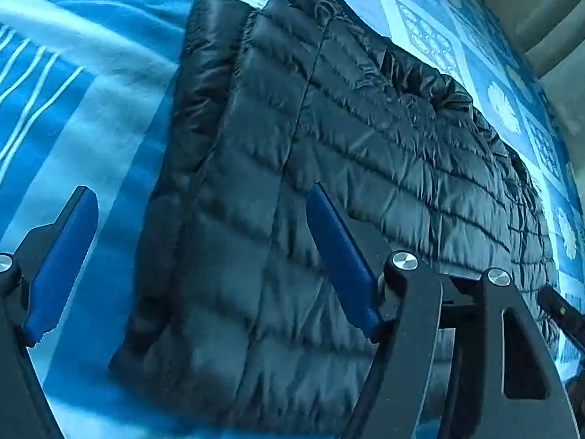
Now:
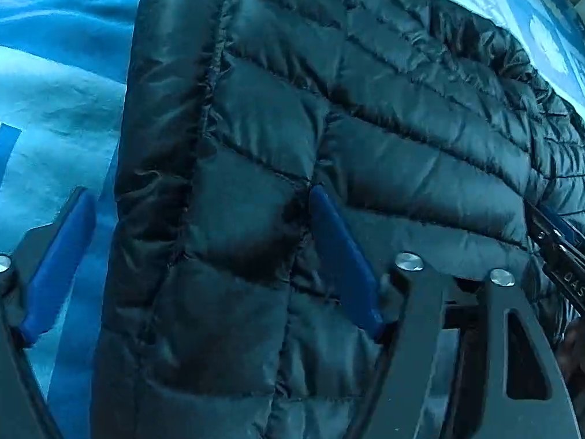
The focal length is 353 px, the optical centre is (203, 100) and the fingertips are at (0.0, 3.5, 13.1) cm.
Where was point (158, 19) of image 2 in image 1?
[206, 19]
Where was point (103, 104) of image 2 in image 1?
[157, 70]
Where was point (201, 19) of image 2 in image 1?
[233, 24]
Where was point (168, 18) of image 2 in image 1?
[212, 19]
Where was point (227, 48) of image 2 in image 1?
[250, 45]
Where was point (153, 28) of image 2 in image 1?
[202, 23]
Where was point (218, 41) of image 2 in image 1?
[243, 39]
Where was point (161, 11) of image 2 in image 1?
[208, 15]
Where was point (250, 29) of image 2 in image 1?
[262, 38]
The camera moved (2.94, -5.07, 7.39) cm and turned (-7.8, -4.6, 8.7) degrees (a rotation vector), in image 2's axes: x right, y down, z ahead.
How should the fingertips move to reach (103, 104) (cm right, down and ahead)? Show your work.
Same point in image 1: (157, 70)
Lens distortion: small
Without the rotation = (157, 70) rotated by (7.8, 4.6, -8.7) degrees = (177, 27)
Shift in y = 27 - 104 = -77 px
Pixels from centre = 27 - 100 = -73 px
Depth = (focal length × move down - pixels from centre × move ahead) / shift = (353 × (-5.07) - (-73) × 7.39) / (-77) = (-1789.71 - (-539.47)) / (-77) = -1250.24 / (-77) = 16.2 cm
Right of the camera = (x - centre x) × depth / focal length = (103 - 203) × 16.2 / 353 = -4.6 cm
Down from the camera = (y - centre y) × depth / focal length = (104 - 100) × 16.2 / 353 = 0.2 cm
From the fingertips = (right, down, depth) - fingertips = (-4.6, 0.2, 16.2) - (0.0, 3.5, 13.1) = (-4.6, -3.3, 3.1) cm
If I closed now, would that point be between the fingertips? no
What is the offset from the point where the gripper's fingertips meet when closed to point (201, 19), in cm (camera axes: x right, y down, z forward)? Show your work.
Same point in image 1: (233, 24)
Lens distortion: small
Without the rotation = (233, 24) rotated by (7.8, 4.6, -8.7) degrees = (247, -35)
Shift in y = -35 - 19 = -54 px
Pixels from centre = -35 - 100 = -135 px
Depth = (focal length × move down - pixels from centre × move ahead) / shift = (353 × (-5.07) - (-135) × 7.39) / (-54) = (-1789.71 - (-997.65)) / (-54) = -792.06 / (-54) = 14.7 cm
Right of the camera = (x - centre x) × depth / focal length = (201 - 203) × 14.7 / 353 = -0.1 cm
Down from the camera = (y - centre y) × depth / focal length = (19 - 100) × 14.7 / 353 = -3.4 cm
From the fingertips = (right, down, depth) - fingertips = (-0.1, -3.4, 14.7) - (0.0, 3.5, 13.1) = (-0.1, -6.9, 1.6) cm
If I closed now, would that point be between the fingertips? no
